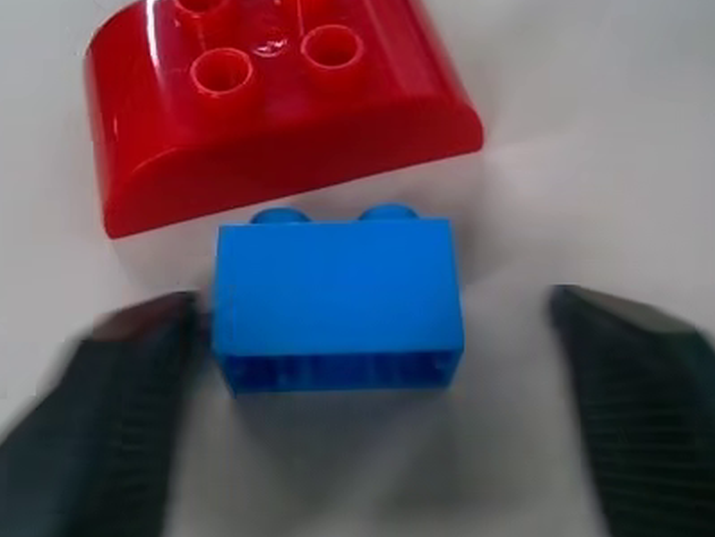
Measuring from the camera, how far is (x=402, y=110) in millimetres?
106

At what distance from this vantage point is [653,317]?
0.090 meters

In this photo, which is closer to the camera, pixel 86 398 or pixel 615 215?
pixel 86 398

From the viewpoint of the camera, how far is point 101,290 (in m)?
0.108

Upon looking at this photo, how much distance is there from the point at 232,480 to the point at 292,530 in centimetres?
1.1

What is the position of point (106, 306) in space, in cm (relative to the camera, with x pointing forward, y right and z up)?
(10.7, -3.8, -0.6)

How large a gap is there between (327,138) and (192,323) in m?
0.034

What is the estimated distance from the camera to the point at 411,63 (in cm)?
10.8

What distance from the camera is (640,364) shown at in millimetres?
79

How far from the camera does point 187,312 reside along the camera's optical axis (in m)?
0.100

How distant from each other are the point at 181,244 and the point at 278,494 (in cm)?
4.1

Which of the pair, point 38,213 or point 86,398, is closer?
point 86,398

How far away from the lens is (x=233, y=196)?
0.110 metres

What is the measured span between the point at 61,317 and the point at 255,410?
34mm

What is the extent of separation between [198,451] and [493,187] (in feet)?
0.204

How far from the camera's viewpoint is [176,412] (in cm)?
9.5

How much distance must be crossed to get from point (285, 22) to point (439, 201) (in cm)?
3.7

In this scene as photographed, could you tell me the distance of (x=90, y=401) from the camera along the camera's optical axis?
7.3 cm

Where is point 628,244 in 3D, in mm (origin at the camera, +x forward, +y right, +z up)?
(112, 42, 4)

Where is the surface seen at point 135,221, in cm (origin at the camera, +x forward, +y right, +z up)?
(10.9, -3.4, 0.7)

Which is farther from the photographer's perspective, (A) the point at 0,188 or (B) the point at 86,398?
(A) the point at 0,188
